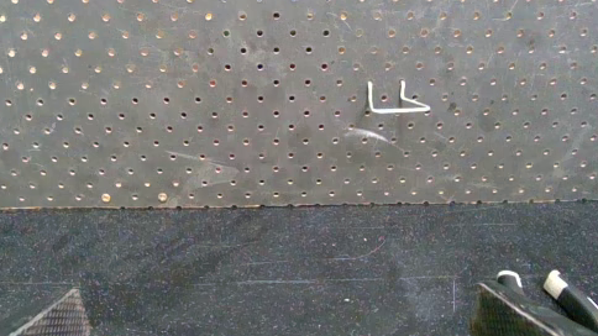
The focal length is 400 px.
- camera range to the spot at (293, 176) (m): 0.37
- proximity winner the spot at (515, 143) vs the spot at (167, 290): spot at (167, 290)
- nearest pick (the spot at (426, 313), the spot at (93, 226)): spot at (426, 313)
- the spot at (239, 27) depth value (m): 0.31
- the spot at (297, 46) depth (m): 0.32
